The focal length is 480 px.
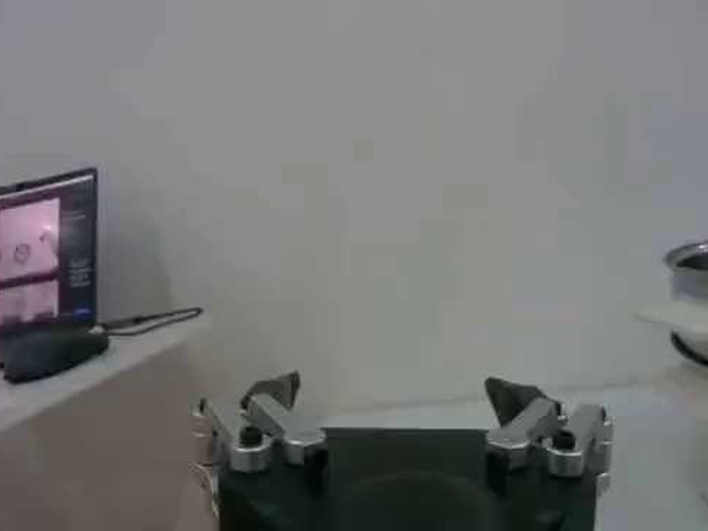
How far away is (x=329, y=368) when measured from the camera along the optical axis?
0.790 meters

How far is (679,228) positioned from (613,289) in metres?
0.118

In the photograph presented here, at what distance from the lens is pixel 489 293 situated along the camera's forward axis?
710 millimetres

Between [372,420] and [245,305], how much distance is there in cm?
28.3

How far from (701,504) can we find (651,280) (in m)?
0.324

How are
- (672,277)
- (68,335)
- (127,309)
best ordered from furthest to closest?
(127,309)
(68,335)
(672,277)

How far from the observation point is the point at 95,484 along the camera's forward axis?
928 millimetres

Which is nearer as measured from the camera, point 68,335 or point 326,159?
point 68,335

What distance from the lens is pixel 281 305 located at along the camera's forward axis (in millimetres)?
795

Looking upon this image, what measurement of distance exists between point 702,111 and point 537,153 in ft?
0.696

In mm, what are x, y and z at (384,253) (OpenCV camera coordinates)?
(48, -19, 742)

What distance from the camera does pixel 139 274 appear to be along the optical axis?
85.0 cm

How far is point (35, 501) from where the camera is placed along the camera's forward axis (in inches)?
38.20

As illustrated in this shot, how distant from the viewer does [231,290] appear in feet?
2.669

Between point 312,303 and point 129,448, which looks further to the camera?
point 129,448

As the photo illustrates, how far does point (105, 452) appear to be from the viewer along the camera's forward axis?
0.914m

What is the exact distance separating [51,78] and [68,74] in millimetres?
36

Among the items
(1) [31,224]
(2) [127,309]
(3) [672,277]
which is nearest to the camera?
(3) [672,277]

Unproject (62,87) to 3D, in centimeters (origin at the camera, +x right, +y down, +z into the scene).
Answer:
(-51.1, -31.3, 84.8)

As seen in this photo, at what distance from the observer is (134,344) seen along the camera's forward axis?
582 mm

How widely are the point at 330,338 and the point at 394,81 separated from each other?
41.2cm

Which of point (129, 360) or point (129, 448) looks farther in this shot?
point (129, 448)

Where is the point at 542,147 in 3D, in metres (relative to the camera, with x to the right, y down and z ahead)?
(0.269, -0.167, 0.665)
